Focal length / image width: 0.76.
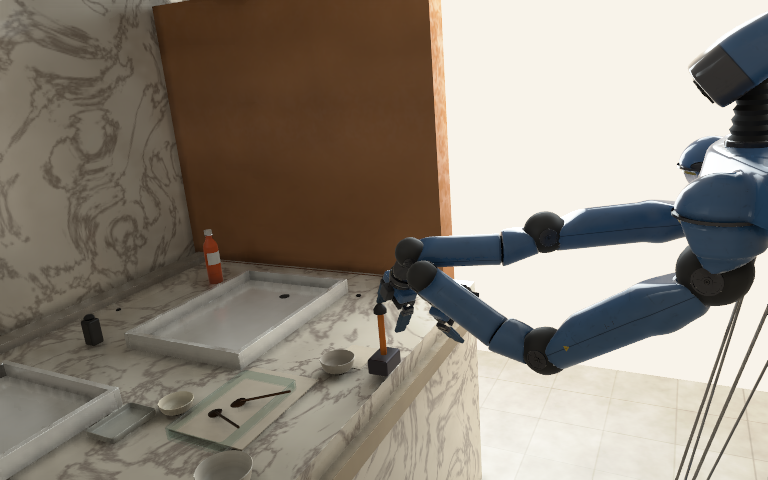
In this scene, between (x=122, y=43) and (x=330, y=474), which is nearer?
(x=330, y=474)

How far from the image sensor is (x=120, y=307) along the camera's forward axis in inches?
91.08

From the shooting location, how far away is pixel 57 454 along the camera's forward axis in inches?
55.30

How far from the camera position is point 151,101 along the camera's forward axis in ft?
8.526

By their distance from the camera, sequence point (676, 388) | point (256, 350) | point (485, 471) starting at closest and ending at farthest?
point (256, 350), point (485, 471), point (676, 388)

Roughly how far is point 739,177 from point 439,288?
0.616 metres

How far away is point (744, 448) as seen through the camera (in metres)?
2.585

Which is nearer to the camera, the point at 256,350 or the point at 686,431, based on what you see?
the point at 256,350

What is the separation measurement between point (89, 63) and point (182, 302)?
39.60 inches

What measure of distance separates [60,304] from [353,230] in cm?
116.4

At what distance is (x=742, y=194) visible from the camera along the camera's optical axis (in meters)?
0.885

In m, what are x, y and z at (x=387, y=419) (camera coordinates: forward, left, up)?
(1.573, -0.009, -0.477)

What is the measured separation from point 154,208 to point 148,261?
0.238m

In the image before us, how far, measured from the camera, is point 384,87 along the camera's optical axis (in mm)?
2196

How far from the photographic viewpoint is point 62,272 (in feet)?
7.444

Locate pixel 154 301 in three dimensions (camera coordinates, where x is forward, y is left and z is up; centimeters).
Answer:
(234.8, 91.1, -24.4)

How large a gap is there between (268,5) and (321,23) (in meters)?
0.250

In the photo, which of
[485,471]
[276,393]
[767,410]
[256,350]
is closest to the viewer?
[276,393]

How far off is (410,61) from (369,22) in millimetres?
212

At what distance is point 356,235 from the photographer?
8.006ft

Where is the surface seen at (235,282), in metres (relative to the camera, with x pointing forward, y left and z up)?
(2.383, 0.598, -0.171)

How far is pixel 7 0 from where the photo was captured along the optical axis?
203.0cm

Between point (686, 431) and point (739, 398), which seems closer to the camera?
point (686, 431)
